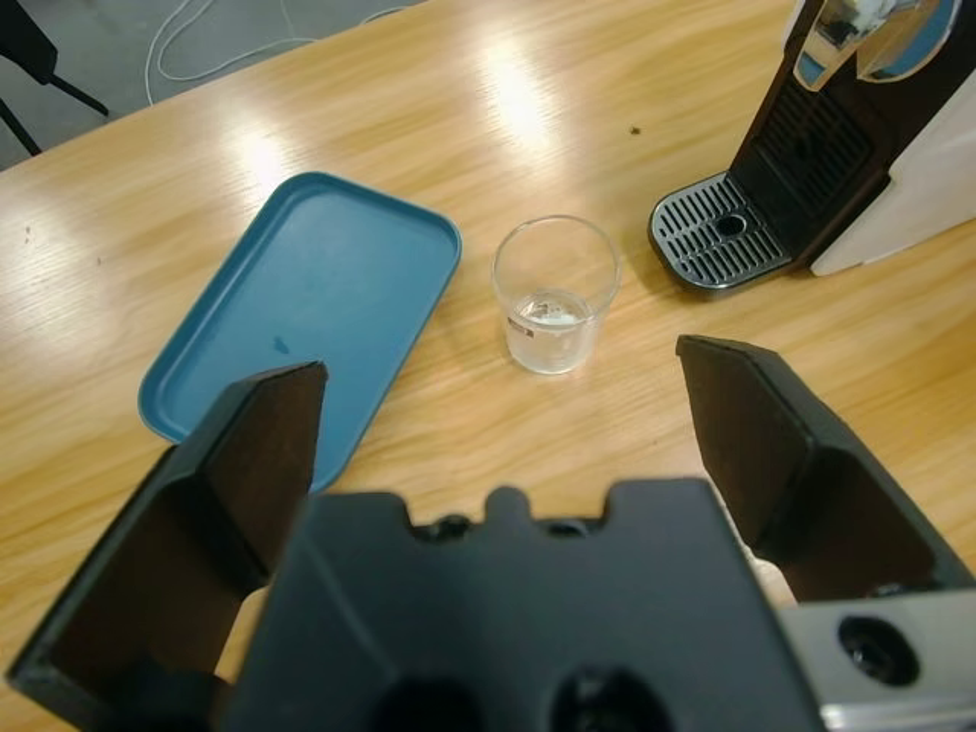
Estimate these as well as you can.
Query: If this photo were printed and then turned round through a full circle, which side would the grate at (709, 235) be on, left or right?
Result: right
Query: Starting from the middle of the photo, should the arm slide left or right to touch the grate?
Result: right
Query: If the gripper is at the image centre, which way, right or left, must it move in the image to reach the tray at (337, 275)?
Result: left
